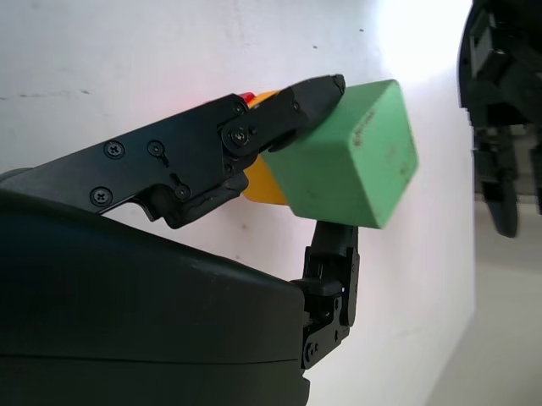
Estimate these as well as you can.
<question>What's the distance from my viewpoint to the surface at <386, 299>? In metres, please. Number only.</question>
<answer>0.473</answer>
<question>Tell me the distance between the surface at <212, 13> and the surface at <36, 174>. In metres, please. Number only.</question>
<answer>0.217</answer>
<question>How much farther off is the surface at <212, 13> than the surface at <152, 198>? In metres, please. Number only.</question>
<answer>0.153</answer>
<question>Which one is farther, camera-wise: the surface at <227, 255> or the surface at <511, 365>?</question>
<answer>surface at <511, 365></answer>
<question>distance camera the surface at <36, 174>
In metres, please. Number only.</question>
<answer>0.062</answer>
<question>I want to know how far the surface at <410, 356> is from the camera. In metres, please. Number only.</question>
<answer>0.557</answer>
